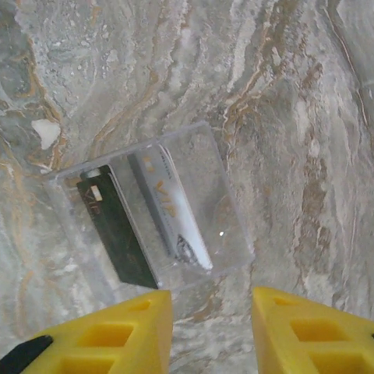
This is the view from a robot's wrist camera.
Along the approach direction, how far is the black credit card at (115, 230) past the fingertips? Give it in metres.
0.112 metres.

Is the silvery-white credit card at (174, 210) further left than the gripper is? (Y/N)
Y.

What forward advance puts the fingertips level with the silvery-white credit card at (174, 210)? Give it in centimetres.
Approx. 11.3 centimetres.

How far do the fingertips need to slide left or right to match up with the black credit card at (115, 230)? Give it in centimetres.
Close to 6.7 centimetres left.

